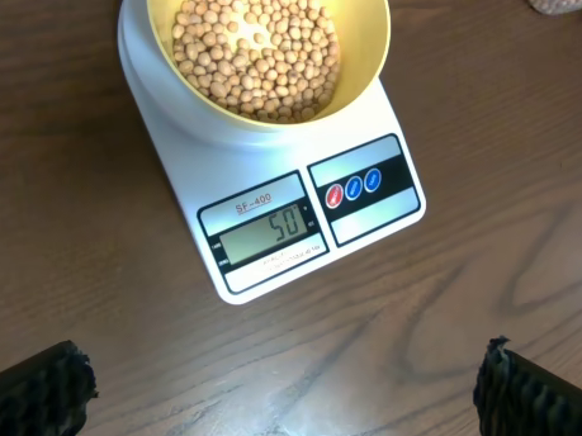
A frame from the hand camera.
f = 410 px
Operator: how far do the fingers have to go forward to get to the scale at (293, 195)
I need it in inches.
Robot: 6.5 in
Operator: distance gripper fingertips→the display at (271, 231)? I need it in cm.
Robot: 15.8 cm
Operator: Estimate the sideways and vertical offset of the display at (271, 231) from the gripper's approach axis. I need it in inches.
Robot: 0.4 in left, then 1.6 in down
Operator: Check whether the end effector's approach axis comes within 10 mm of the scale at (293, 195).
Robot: no
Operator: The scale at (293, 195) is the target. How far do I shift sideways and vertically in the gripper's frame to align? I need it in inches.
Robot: 0.1 in right, then 0.9 in down
